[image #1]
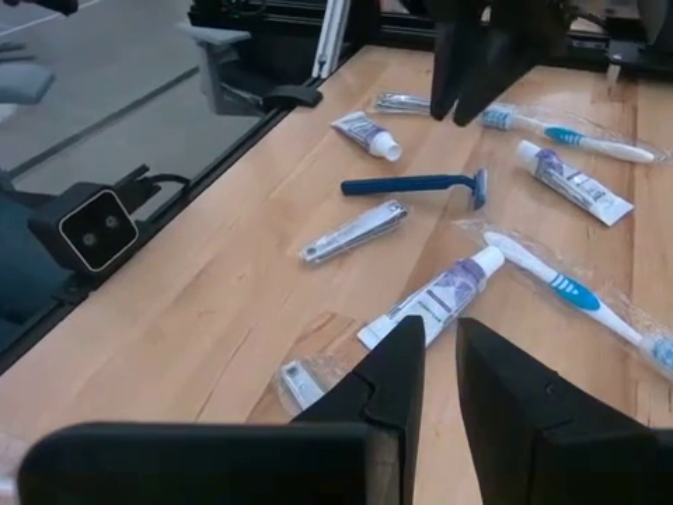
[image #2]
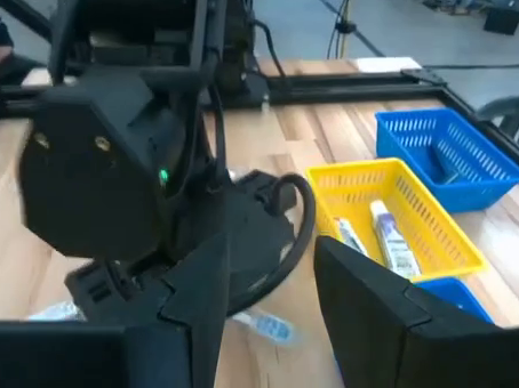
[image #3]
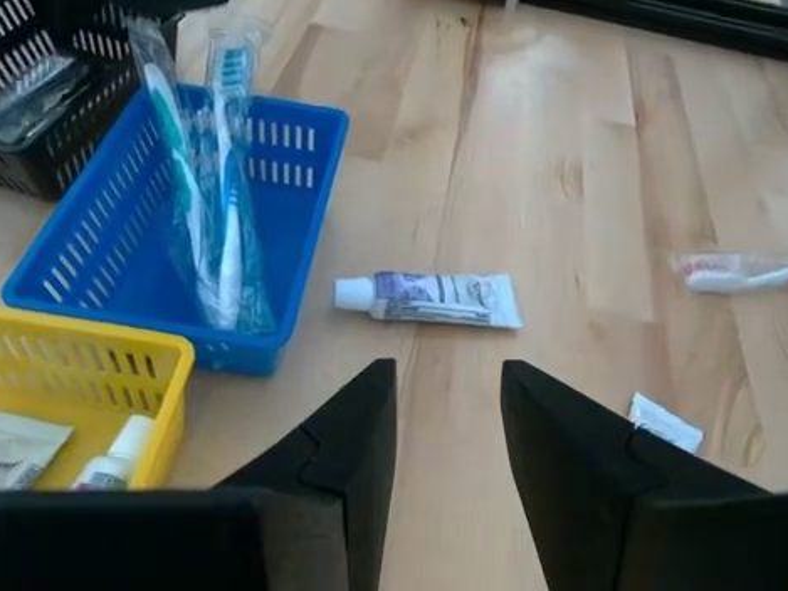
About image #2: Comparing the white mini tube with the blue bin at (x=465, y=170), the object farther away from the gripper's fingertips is the blue bin.
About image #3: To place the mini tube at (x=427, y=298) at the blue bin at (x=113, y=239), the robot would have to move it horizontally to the left in the image.
